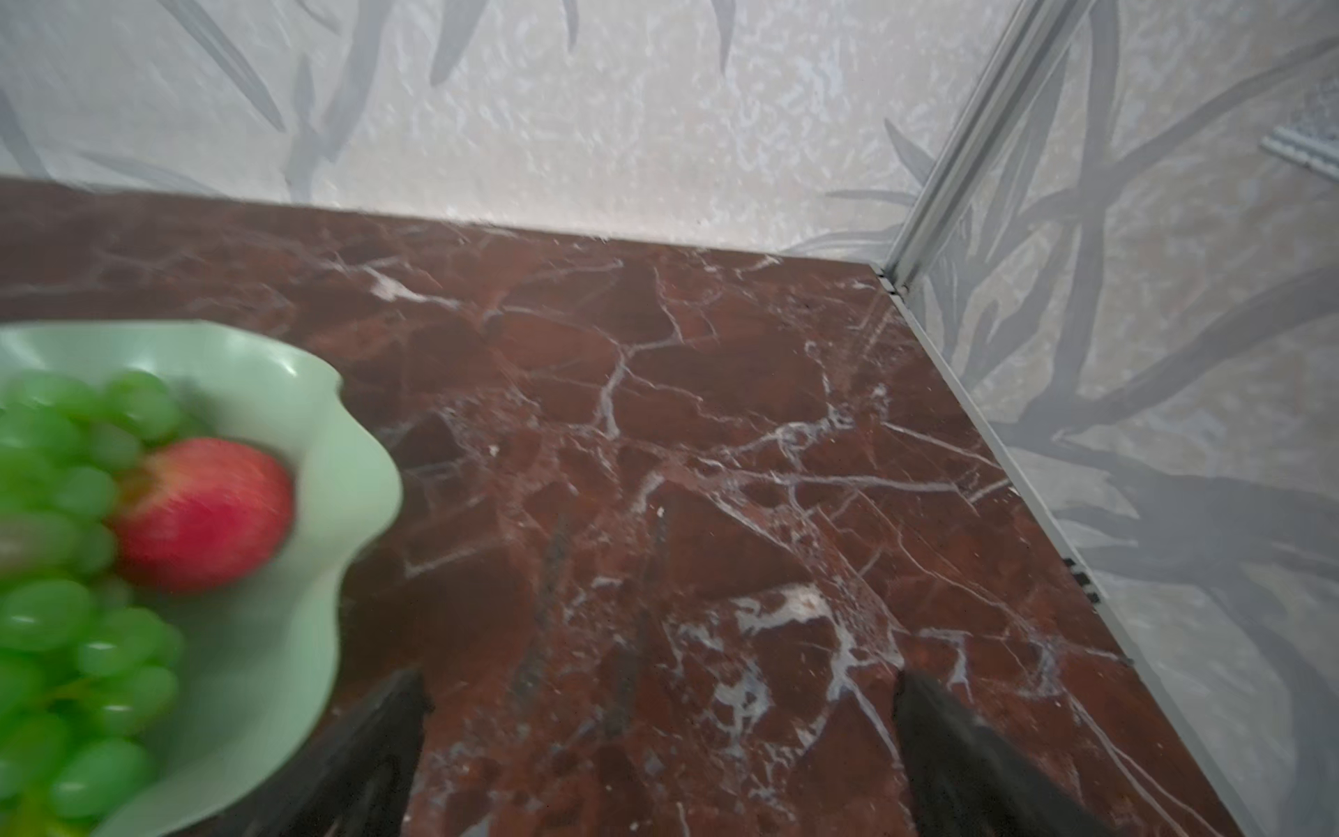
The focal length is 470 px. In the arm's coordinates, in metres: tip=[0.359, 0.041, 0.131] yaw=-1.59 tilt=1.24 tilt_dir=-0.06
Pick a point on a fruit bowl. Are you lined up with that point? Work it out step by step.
Fruit bowl: at (262, 629)
Going straight down, the gripper lands at: (607, 795)
Gap right in the image ≈ -0.146 m
Gap up in the image ≈ 0.049 m
Image right, in the arm's axes = (cos(yaw), sin(yaw)) = (cos(-1.59), sin(-1.59)) = (-0.019, -1.000)
Image up, in the arm's axes = (-sin(yaw), cos(yaw)) = (1.000, -0.019)
Move = gap right × image right + gap up × image up = -0.146 × (-0.019, -1.000) + 0.049 × (1.000, -0.019) = (0.052, 0.145) m
New position = tip + move = (0.359, 0.041) + (0.052, 0.145) = (0.411, 0.186) m
Distance to move = √(0.052² + 0.145²) = 0.154 m
Lined up (within 0.02 m)? 0.154 ≥ 0.02, so no
